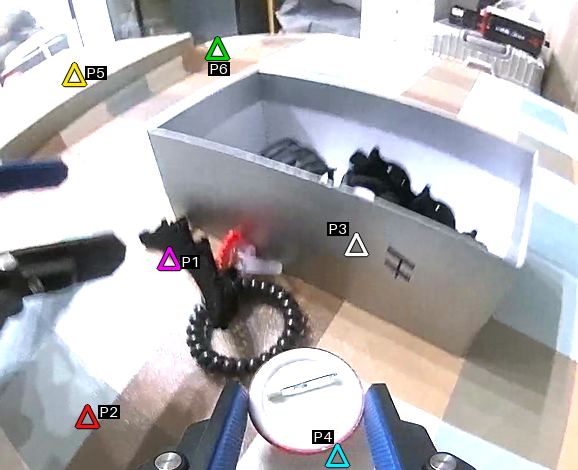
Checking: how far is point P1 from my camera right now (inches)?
7.7 inches
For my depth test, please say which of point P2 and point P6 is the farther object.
point P6
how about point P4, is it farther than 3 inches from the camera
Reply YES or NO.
YES
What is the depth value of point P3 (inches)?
5.6 inches
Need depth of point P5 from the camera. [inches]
15.4 inches
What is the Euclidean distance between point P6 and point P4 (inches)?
20.9 inches
